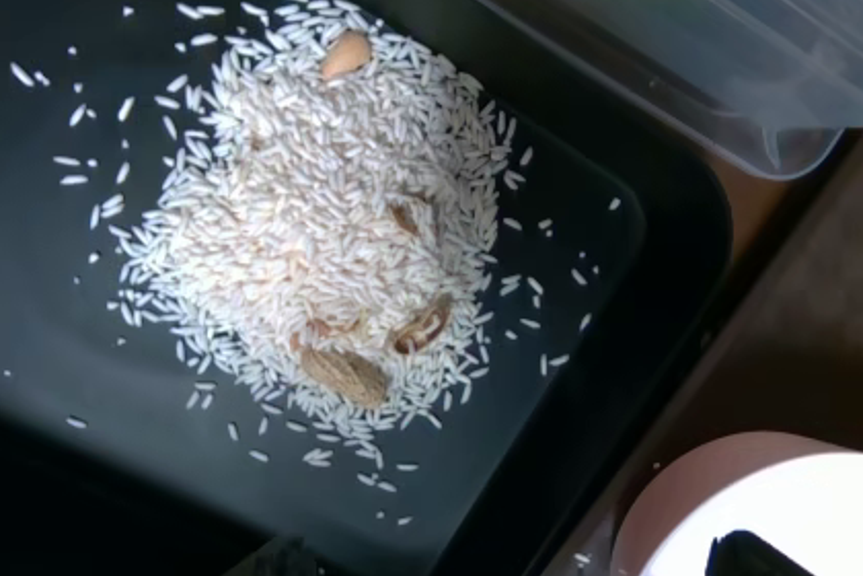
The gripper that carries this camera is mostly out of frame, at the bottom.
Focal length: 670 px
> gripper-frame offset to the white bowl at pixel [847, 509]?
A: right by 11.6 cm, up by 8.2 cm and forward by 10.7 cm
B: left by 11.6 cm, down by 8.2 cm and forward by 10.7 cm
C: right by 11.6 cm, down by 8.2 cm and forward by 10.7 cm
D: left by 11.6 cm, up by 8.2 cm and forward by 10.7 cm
C
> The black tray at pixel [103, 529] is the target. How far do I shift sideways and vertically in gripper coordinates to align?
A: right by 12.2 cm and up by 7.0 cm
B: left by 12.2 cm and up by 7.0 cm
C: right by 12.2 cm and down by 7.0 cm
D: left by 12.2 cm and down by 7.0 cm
D
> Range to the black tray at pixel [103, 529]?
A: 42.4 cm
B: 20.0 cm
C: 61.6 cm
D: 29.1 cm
B
